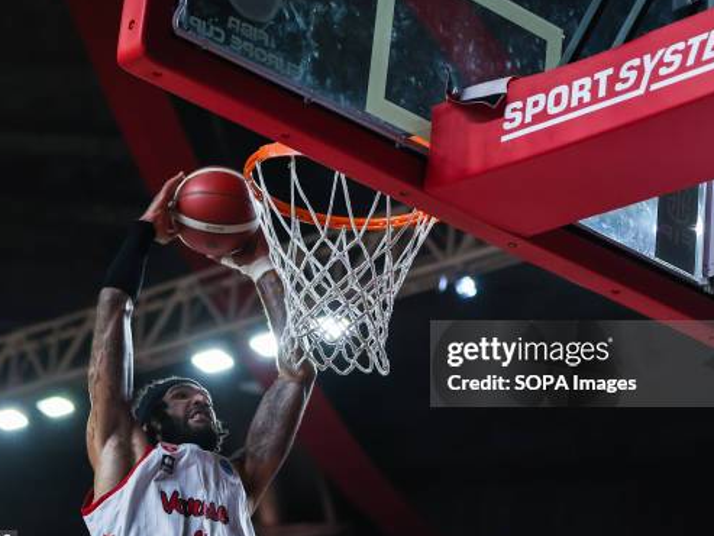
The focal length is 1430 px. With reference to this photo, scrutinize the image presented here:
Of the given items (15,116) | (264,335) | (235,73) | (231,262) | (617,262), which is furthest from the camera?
(15,116)

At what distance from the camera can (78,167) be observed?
969 centimetres

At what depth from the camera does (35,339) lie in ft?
29.5

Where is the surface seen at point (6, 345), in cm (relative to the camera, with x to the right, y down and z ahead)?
(-213, 47, 871)

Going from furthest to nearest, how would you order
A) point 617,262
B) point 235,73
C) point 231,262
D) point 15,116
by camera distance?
point 15,116 → point 231,262 → point 617,262 → point 235,73

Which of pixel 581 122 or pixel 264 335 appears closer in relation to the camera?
pixel 581 122

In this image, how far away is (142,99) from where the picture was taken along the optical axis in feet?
23.6

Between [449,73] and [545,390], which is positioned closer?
[449,73]

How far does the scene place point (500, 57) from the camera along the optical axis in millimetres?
3053

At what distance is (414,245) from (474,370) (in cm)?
522

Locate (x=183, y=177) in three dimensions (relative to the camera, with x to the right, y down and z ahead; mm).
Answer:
(-435, -227, 3584)

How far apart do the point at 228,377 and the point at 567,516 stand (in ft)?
7.48

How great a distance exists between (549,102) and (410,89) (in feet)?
0.96

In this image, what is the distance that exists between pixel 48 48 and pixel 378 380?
9.73 ft

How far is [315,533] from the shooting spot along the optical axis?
29.2ft

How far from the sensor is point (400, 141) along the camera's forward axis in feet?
9.28

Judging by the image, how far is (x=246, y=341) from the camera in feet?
26.6

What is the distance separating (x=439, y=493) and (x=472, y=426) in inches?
18.7

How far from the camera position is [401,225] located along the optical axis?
3430 mm

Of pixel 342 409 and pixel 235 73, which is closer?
pixel 235 73

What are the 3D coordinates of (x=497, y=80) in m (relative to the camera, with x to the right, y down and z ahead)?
(0.28, -0.38, 2.89)

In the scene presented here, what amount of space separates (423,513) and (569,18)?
614cm

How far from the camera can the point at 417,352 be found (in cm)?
898
